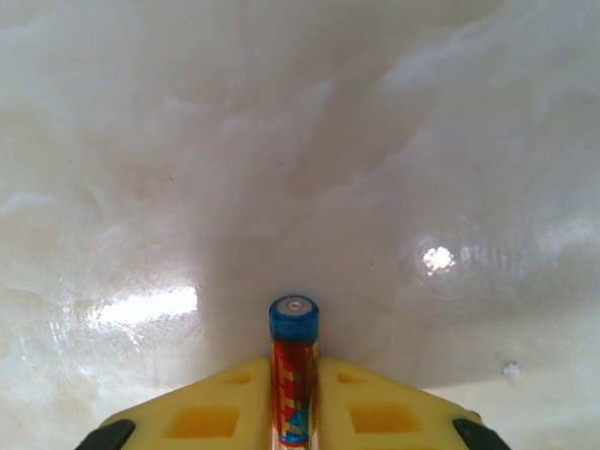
Work out how far point (94, 218) is from the camera's viewpoint.
79 mm
Work out how far point (527, 65) is from the camera's viewpoint.
68 mm
Work out how far point (598, 444) is from the camera's viewpoint.
101 mm
Work out how far the red-and-blue battery @ (294, 330) is from the camera's viewpoint.
81 mm
Work out how far point (507, 313) is from the camera's viewpoint.
86 mm
Work out how far point (426, 14) is from the camera's viewpoint.
65 mm
Work out how far point (401, 434) is from the camera's viewpoint.
60 mm
80 mm: is point (131, 7) farther than that from the camera?
No
